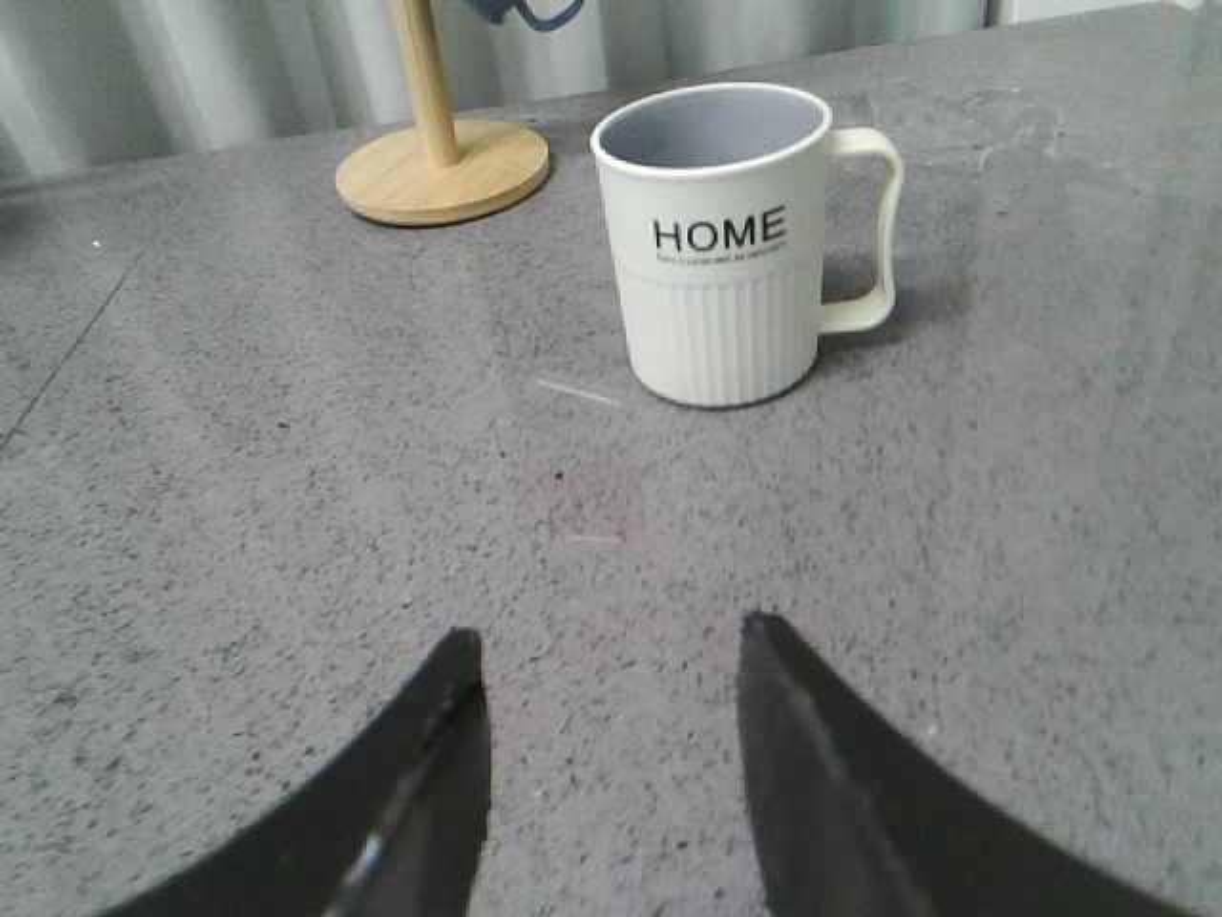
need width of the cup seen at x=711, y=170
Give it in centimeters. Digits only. 10.2
